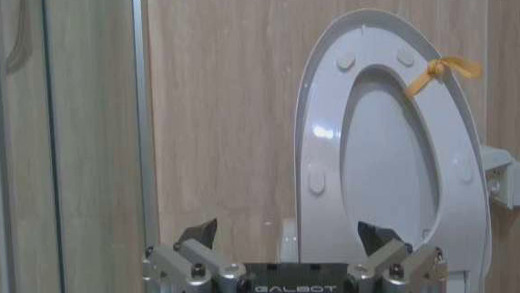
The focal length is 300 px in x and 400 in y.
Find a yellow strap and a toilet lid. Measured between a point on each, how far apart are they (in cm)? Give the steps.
Yellow strap: pixel (471, 72), depth ≈ 59.8 cm
Toilet lid: pixel (384, 159), depth ≈ 64.3 cm
Difference across the image ≈ 20.9 cm
Depth difference = 64.3 - 59.8 = 4.5 cm
Distance = √(difference across the image² + depth difference²) = √(20.9² + 4.5²) = 21.4 cm
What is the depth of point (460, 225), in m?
0.576
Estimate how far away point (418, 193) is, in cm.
63.1
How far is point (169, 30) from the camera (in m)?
0.892
